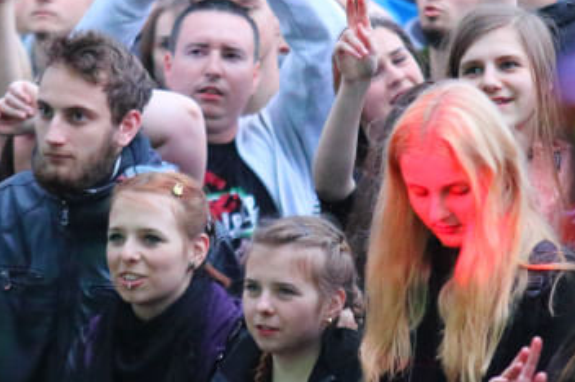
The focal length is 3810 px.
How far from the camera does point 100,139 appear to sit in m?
10.4

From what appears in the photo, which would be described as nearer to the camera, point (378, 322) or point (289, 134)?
point (378, 322)

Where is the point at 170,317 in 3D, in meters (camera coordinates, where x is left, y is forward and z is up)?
(0.30, 9.87, -0.33)

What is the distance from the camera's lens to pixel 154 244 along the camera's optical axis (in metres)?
9.76

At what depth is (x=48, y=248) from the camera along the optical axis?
10.4m

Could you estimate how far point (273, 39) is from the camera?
13087 mm

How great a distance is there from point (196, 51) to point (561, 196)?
2.46m

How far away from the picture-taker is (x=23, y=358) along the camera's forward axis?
34.1 ft

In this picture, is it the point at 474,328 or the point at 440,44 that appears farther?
the point at 440,44

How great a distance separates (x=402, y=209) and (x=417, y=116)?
8.7 inches

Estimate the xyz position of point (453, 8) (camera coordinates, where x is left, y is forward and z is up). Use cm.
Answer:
(-55, 1269, 61)

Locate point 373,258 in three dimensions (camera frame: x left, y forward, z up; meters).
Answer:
(-0.20, 8.87, -0.16)

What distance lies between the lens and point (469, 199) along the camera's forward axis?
8.67 meters

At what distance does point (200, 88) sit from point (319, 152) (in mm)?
1008

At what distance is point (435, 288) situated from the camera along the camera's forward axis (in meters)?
8.79

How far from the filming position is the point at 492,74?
10.2 m

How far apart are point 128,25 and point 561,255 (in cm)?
352

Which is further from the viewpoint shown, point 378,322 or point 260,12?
point 260,12

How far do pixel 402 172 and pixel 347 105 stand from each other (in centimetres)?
174

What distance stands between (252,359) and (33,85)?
1769 millimetres

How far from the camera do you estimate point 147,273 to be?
9.73 m

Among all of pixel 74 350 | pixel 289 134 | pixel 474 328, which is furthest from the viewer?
pixel 289 134

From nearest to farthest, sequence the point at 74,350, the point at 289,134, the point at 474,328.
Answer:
the point at 474,328 < the point at 74,350 < the point at 289,134
